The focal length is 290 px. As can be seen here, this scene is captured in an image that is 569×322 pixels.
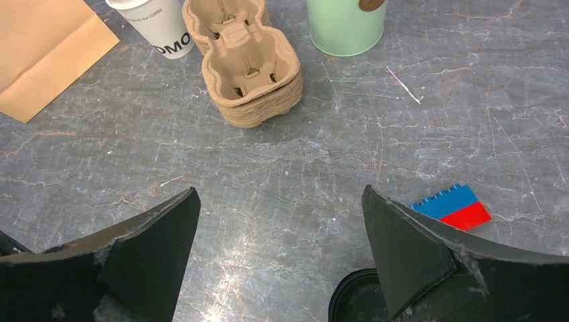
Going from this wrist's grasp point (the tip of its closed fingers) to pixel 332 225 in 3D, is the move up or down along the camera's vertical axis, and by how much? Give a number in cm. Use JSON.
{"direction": "down", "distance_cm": 5.4}

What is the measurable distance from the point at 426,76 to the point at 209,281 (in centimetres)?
36.7

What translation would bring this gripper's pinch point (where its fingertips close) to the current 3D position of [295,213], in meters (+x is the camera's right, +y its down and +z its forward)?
(0.016, 0.043, 0.188)

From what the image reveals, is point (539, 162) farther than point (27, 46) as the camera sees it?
No

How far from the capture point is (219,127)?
402mm

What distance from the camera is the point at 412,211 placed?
0.112 m

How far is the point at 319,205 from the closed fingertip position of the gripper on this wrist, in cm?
19.5

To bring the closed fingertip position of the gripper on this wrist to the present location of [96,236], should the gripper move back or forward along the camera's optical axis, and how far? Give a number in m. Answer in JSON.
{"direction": "back", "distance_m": 0.062}

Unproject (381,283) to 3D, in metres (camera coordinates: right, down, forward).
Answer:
(0.042, 0.052, 0.122)

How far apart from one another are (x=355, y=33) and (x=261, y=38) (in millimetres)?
122

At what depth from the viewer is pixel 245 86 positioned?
1.197ft

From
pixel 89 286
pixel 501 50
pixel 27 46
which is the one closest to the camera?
pixel 89 286

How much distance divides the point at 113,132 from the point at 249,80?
0.231 m

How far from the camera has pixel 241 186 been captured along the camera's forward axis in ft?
1.193

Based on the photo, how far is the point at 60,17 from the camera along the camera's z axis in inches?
16.92

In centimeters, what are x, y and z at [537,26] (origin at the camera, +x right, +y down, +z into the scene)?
(32.4, -17.3, 36.8)

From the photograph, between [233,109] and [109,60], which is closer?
[233,109]

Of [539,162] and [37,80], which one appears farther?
[37,80]

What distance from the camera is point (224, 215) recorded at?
35.4cm

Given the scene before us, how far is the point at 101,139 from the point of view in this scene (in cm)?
43.4

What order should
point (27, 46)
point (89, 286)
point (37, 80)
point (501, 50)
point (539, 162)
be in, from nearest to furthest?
point (89, 286)
point (539, 162)
point (501, 50)
point (27, 46)
point (37, 80)

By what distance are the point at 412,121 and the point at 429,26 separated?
0.152 meters

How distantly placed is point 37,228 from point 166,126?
0.736 feet

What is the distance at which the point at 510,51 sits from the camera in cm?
36.2

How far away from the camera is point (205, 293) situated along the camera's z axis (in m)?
0.324

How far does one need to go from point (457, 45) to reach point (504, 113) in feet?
0.362

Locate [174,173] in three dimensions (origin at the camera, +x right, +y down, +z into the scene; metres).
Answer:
(-0.146, 0.015, 0.389)
